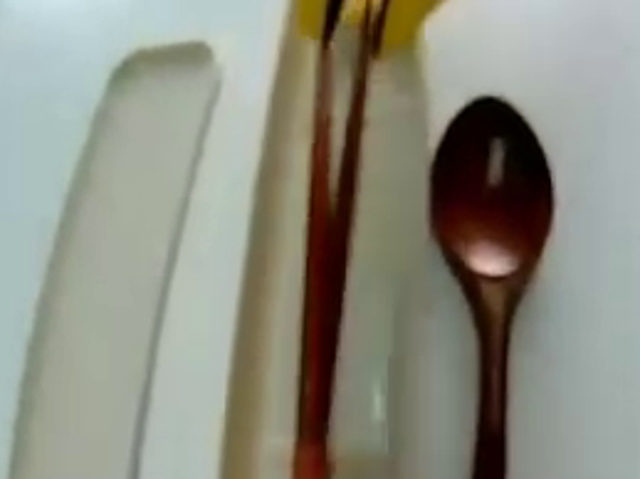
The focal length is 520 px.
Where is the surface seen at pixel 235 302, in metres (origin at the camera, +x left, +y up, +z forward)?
(0.027, -0.020, 0.167)

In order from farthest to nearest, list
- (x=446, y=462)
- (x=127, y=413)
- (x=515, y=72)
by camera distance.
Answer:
(x=515, y=72) > (x=127, y=413) > (x=446, y=462)

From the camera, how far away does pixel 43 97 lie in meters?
0.234

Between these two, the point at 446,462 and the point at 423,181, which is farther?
the point at 423,181

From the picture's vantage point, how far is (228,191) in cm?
18.4

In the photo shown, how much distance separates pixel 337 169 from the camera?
17.7 cm

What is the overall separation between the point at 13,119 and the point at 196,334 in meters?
0.169

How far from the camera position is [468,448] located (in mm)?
136

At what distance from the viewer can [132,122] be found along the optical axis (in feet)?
0.683

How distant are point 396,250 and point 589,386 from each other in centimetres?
7.4

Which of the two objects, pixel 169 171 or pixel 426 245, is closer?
pixel 426 245

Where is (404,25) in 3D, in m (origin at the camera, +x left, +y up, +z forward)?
(-0.025, 0.066, 0.148)

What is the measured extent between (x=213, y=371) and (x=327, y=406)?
4.0cm

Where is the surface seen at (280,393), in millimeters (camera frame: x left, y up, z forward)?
(12, -47, 152)

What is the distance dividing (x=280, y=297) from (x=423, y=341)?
0.047 meters

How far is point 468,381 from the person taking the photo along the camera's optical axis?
0.143m

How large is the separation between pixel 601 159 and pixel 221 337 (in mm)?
144

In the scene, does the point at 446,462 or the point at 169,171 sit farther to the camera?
the point at 169,171

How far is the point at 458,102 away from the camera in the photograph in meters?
0.181

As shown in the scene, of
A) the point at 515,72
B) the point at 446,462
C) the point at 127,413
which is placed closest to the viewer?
the point at 446,462

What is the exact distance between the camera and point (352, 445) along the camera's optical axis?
141 millimetres

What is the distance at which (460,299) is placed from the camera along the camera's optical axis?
153 millimetres

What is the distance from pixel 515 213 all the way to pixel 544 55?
81mm
